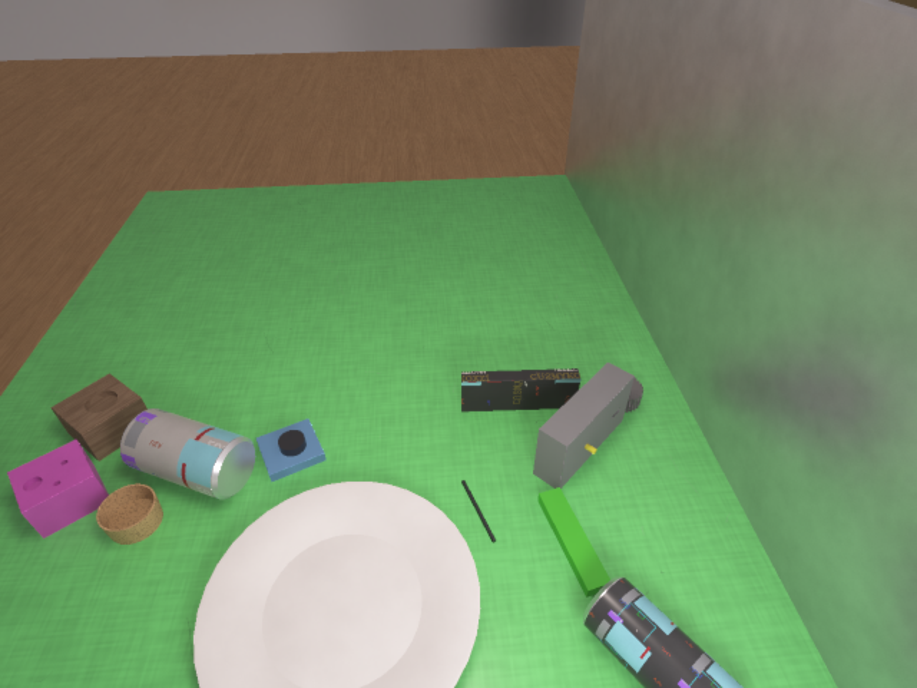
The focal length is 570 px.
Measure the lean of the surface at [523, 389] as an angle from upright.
0°.
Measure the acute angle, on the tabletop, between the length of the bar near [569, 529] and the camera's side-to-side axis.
72°.
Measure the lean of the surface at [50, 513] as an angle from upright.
0°.
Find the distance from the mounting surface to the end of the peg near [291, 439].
11 millimetres.
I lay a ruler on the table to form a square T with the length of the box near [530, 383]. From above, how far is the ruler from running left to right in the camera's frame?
88°.
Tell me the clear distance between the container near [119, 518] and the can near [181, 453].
13 millimetres.
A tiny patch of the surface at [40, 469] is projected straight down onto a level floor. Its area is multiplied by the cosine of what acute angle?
1°.
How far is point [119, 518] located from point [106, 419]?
113 millimetres.
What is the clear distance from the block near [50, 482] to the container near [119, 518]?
16 millimetres.
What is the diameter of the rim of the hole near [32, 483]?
17 millimetres.
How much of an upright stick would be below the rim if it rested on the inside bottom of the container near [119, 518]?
21 millimetres.
